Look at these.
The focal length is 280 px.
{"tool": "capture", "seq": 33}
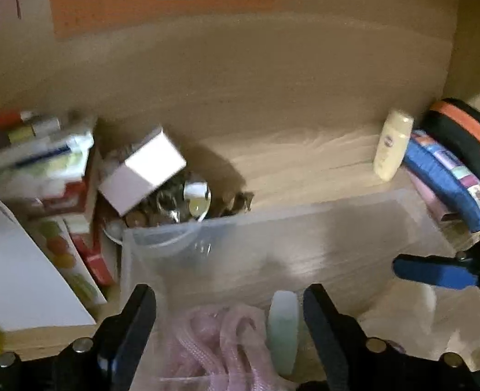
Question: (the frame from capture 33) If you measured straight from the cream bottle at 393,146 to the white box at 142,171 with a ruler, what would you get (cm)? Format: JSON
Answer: {"answer_cm": 31.3}

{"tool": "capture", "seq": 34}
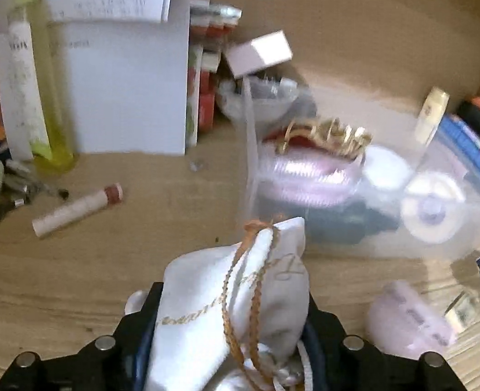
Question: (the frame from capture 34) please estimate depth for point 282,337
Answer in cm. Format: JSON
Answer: {"answer_cm": 7.9}

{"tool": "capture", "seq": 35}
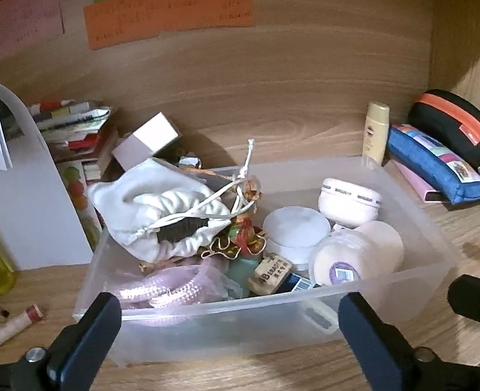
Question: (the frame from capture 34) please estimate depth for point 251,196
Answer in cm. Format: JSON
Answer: {"answer_cm": 16.0}

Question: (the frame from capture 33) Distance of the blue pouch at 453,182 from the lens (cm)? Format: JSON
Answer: {"answer_cm": 28.2}

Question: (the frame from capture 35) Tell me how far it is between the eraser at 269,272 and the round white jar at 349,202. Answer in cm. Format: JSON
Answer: {"answer_cm": 9.2}

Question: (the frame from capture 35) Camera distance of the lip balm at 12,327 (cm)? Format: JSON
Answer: {"answer_cm": 18.4}

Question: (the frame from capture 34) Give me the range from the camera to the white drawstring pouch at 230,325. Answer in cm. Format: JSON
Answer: {"answer_cm": 7.3}

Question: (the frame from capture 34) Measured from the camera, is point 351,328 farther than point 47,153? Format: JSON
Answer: {"answer": false}

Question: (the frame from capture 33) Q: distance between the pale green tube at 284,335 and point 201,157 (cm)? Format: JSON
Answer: {"answer_cm": 20.3}

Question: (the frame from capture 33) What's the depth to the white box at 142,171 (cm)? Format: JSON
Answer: {"answer_cm": 21.6}

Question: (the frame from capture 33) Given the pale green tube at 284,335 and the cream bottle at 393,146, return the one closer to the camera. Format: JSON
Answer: {"answer": "pale green tube"}

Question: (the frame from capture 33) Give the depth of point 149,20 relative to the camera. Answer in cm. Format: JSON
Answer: {"answer_cm": 20.5}

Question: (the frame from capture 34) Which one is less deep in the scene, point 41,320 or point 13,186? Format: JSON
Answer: {"answer": "point 41,320"}

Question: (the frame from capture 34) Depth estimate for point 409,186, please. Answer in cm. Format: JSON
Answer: {"answer_cm": 23.2}

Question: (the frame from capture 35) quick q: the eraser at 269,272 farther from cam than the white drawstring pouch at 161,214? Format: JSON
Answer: {"answer": true}

